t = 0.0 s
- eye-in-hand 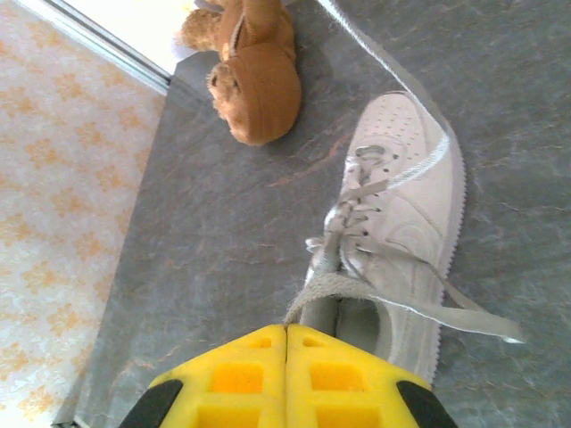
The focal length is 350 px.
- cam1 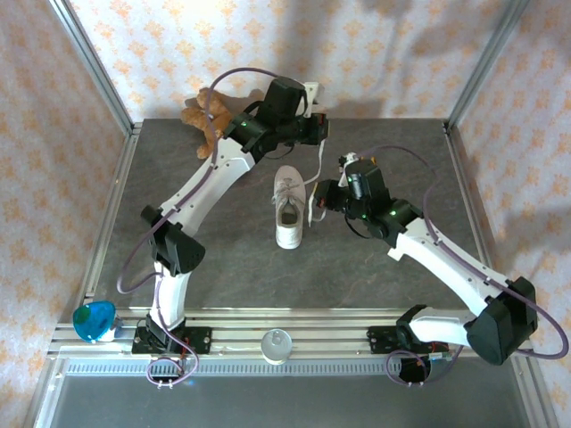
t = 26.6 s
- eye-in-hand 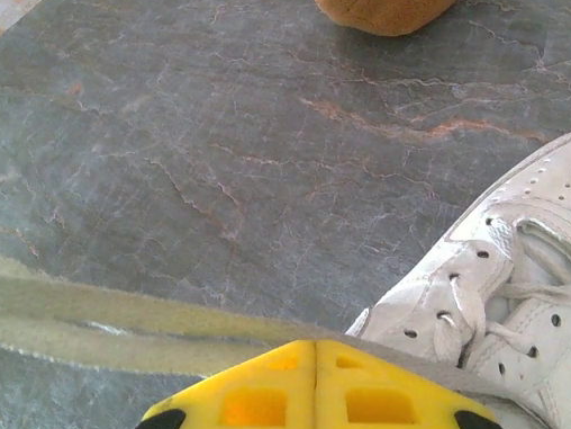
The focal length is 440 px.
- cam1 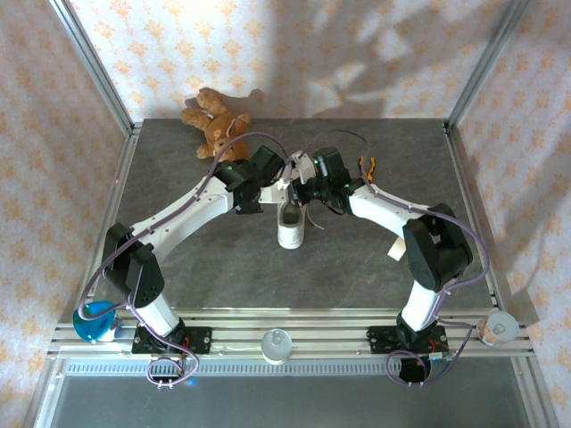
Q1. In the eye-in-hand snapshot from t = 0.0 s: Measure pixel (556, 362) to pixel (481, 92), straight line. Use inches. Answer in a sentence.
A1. The direct distance between pixel (556, 362) and pixel (481, 92) works out to 9.0 inches.

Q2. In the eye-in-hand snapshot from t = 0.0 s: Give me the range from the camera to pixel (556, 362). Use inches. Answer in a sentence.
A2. Pixel (556, 362) lies at roughly 9.1 inches from the camera.

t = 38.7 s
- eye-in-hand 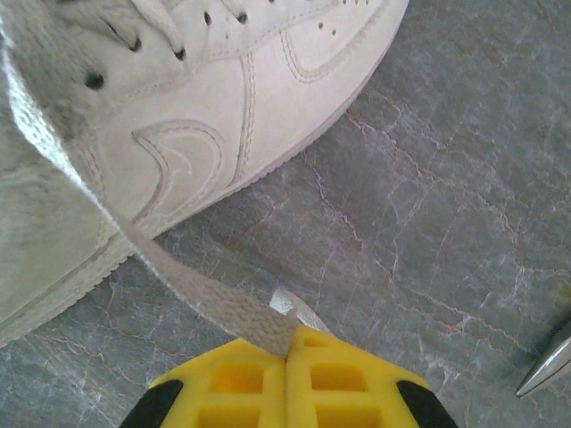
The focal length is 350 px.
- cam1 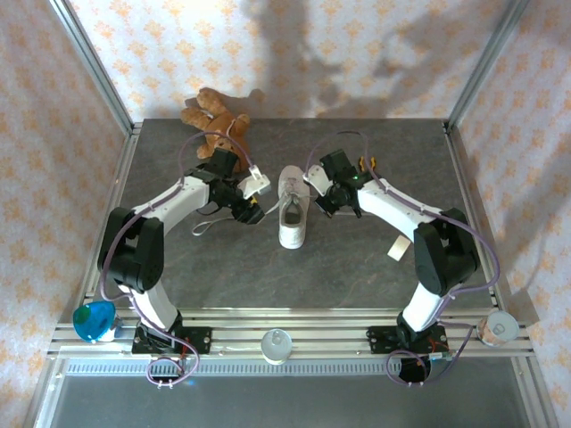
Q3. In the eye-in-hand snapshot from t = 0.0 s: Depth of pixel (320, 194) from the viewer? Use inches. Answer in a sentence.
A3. Pixel (320, 194) is at a depth of 15.7 inches.

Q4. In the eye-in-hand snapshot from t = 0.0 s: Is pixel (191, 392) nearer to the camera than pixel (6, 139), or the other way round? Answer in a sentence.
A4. The nearer to the camera, of pixel (6, 139) and pixel (191, 392), is pixel (191, 392).

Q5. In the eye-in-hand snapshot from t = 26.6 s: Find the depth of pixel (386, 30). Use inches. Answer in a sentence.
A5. The depth of pixel (386, 30) is 10.3 inches.

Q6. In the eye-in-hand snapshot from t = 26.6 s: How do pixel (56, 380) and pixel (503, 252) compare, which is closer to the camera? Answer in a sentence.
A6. Looking at pixel (56, 380) and pixel (503, 252), what sits nearer the lens is pixel (503, 252).

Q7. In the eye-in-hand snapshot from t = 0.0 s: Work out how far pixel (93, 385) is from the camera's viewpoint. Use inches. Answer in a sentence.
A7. The scene depth at pixel (93, 385) is 22.8 inches.

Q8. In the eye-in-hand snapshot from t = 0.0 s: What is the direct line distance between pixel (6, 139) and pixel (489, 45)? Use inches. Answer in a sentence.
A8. In the real scene, pixel (6, 139) and pixel (489, 45) are separated by 28.6 inches, point to point.

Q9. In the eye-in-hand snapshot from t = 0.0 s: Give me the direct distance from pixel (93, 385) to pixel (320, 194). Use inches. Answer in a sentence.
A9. Pixel (320, 194) lies at a distance from pixel (93, 385) of about 20.1 inches.

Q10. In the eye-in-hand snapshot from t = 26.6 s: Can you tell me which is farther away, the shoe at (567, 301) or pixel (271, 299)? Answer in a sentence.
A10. Between the shoe at (567, 301) and pixel (271, 299), the object deeper in the scene is pixel (271, 299).

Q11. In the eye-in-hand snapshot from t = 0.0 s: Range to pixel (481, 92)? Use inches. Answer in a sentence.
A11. The distance between the camera and pixel (481, 92) comes out to 12.5 inches.

